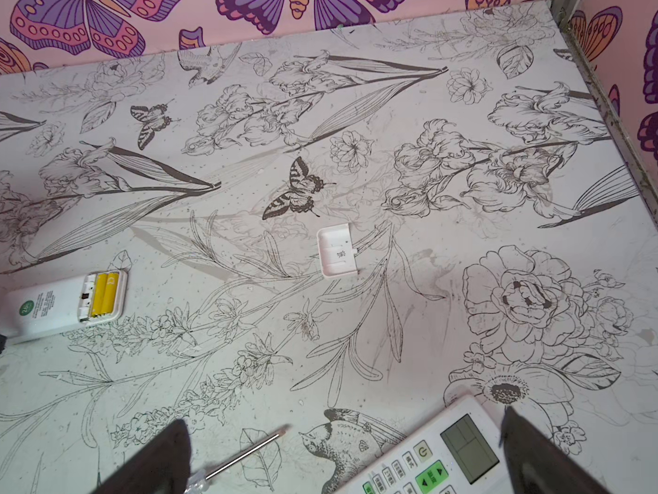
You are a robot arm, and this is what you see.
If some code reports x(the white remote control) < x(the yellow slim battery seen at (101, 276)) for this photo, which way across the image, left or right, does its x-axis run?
left

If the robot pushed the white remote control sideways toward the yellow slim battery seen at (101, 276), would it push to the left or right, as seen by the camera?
left

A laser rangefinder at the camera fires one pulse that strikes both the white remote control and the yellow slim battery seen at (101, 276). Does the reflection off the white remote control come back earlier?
yes

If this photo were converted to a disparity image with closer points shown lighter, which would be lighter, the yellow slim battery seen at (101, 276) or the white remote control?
the white remote control

